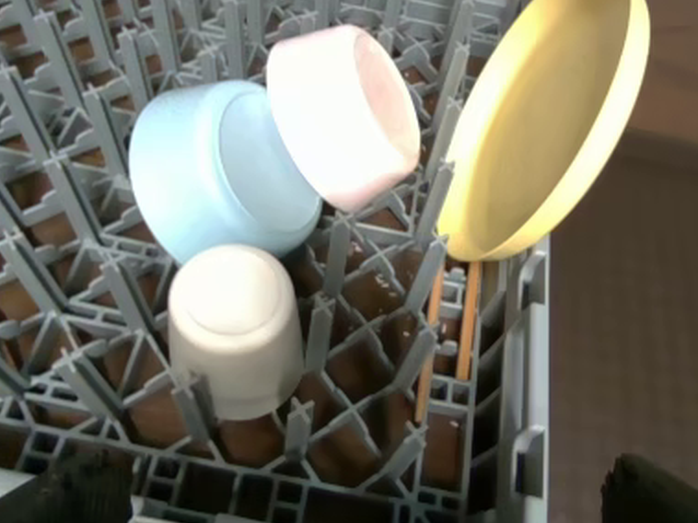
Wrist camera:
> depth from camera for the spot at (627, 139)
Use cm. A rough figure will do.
about 50 centimetres
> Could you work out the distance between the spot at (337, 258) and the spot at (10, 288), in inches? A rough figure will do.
about 8 inches
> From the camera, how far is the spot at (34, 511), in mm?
about 74 millimetres
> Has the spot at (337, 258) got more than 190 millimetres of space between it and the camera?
yes
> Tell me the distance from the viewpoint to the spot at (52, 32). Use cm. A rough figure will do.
about 39 centimetres
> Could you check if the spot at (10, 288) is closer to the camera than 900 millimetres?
yes
